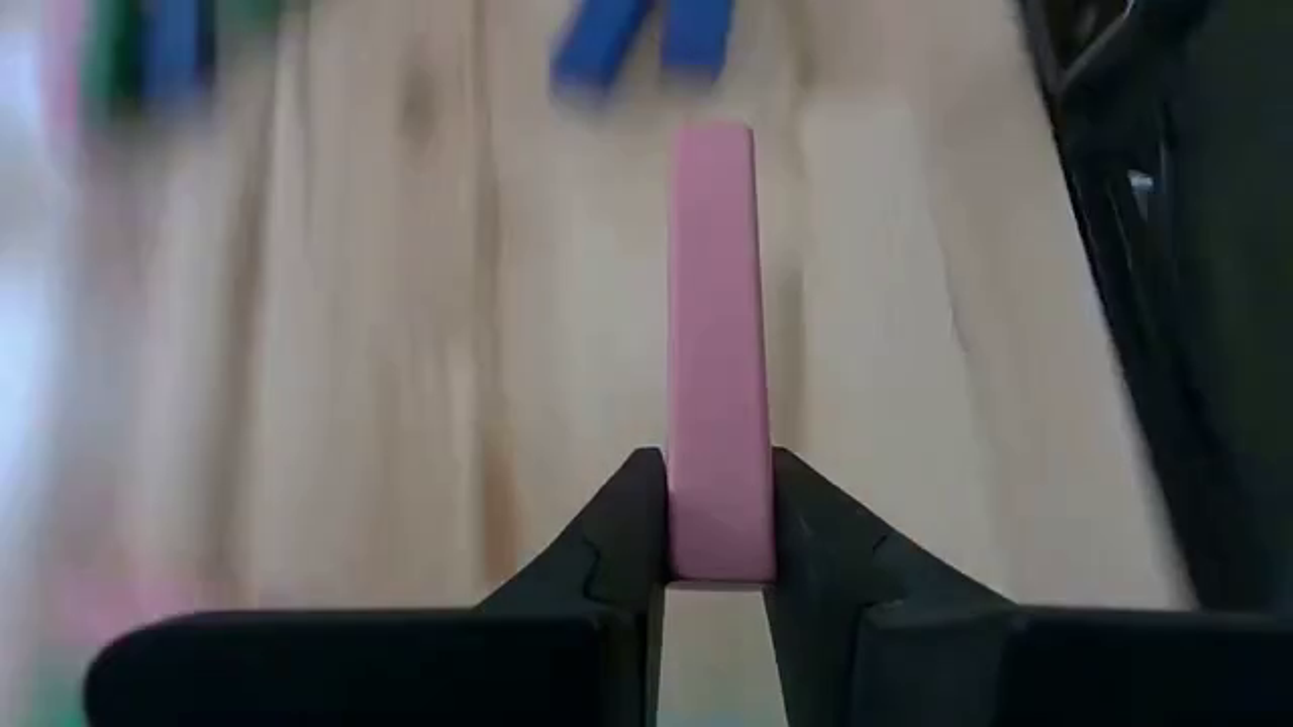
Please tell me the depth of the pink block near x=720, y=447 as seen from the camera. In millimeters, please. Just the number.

97

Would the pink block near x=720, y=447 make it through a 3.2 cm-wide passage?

yes

